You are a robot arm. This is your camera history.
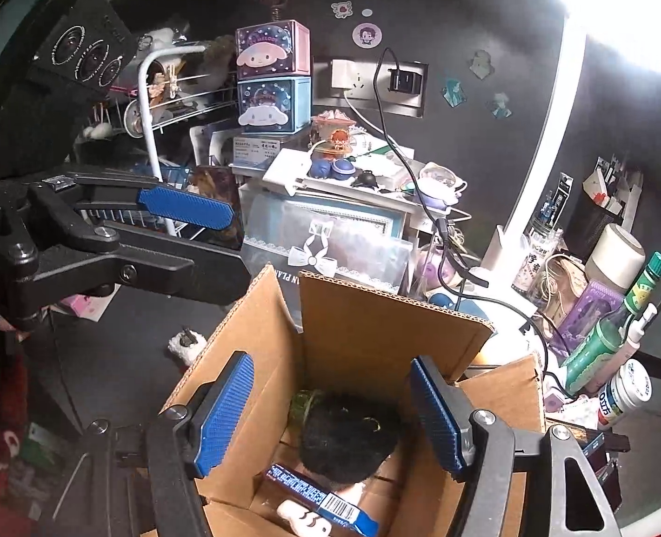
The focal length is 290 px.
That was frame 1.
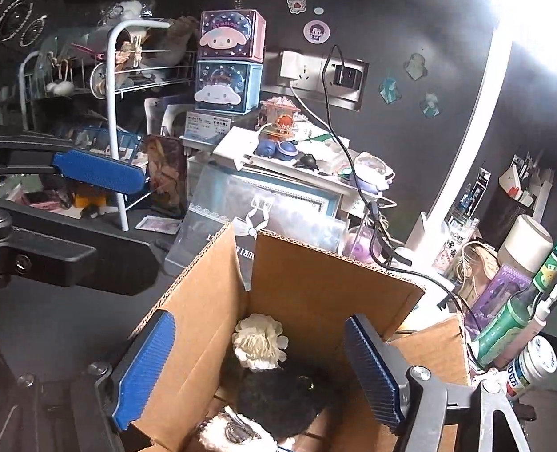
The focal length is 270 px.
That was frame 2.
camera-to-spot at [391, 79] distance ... 17 inches
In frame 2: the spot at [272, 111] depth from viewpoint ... 17 inches
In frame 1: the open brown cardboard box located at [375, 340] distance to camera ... 8 inches
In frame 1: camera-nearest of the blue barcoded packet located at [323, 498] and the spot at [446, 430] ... The spot at [446, 430]
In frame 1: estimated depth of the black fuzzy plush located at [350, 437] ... 8 inches
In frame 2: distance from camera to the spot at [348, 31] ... 16 inches
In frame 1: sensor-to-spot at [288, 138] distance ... 15 inches
